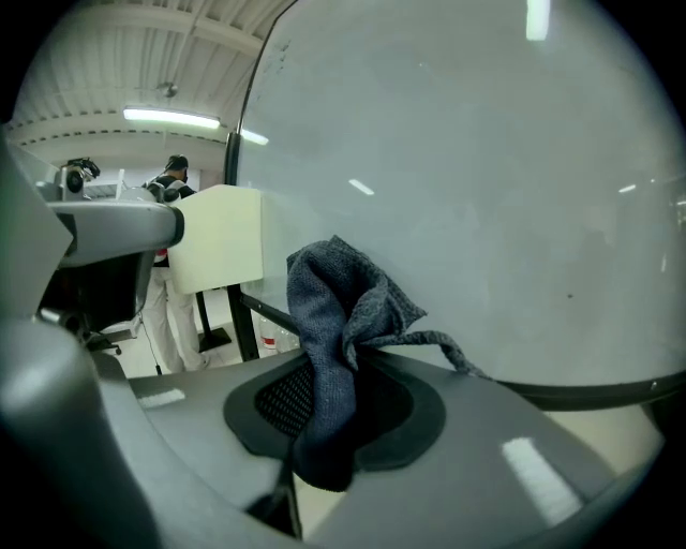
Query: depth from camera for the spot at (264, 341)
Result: 36.0 in
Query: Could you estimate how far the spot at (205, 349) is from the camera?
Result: 36.3 in
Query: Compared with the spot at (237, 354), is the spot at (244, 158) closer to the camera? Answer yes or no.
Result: Yes
